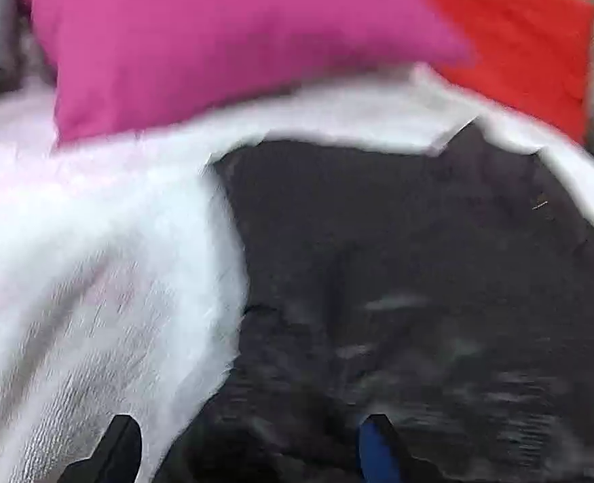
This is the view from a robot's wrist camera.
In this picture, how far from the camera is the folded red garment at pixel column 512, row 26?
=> Around 0.612 m.
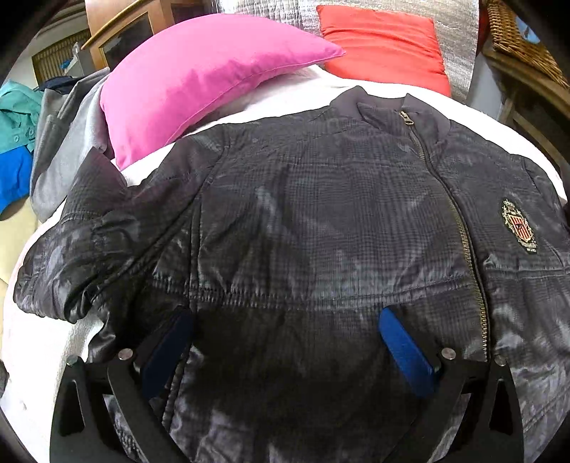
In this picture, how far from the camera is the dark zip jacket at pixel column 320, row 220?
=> Around 0.140 m.
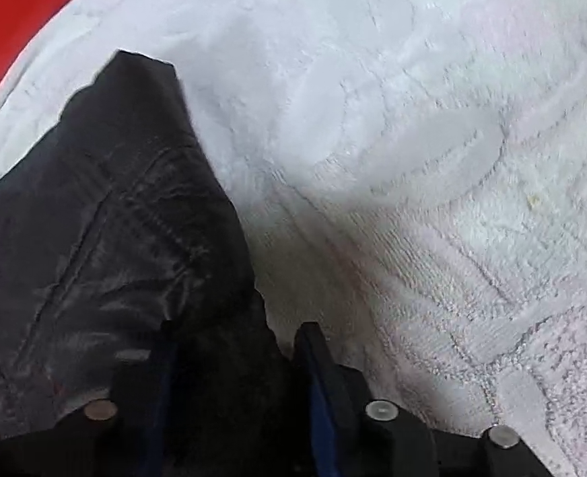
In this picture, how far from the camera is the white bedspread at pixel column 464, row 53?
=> Around 0.123 m.
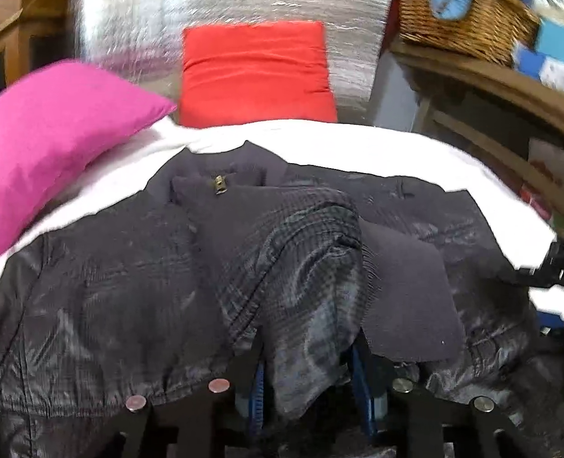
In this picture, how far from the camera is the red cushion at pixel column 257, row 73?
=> Around 0.610 m.
